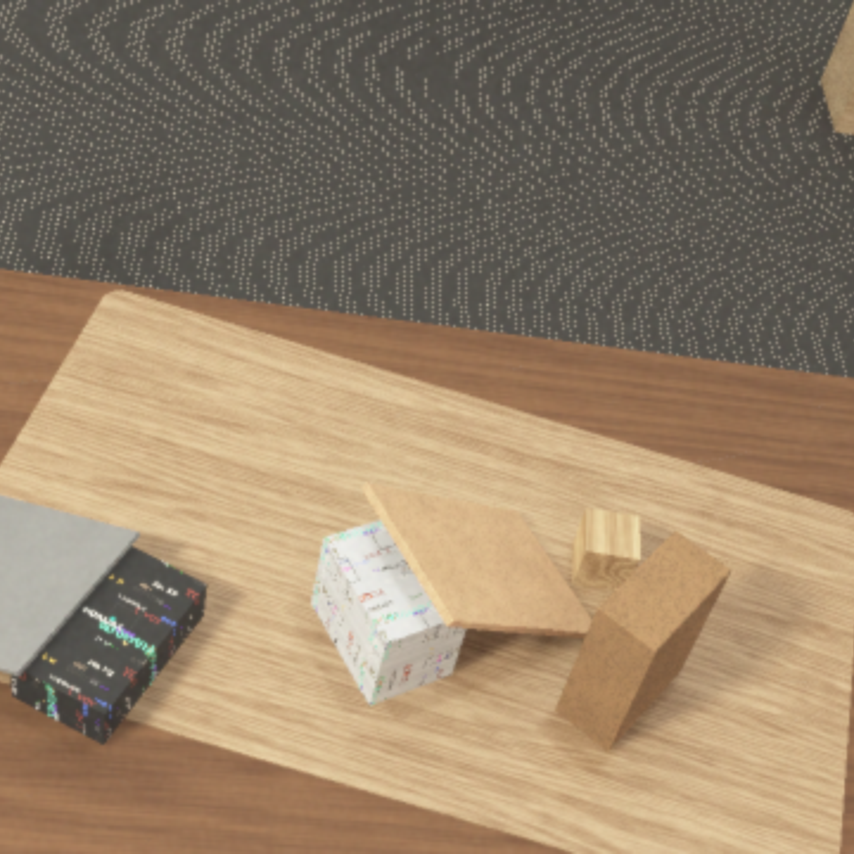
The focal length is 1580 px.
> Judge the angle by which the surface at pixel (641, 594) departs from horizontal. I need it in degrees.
0°
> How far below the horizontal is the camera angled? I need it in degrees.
47°
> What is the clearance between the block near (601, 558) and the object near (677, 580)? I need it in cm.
3.4 cm
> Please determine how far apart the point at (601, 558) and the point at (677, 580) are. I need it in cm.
11.3 cm
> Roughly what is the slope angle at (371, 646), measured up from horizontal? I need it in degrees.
90°
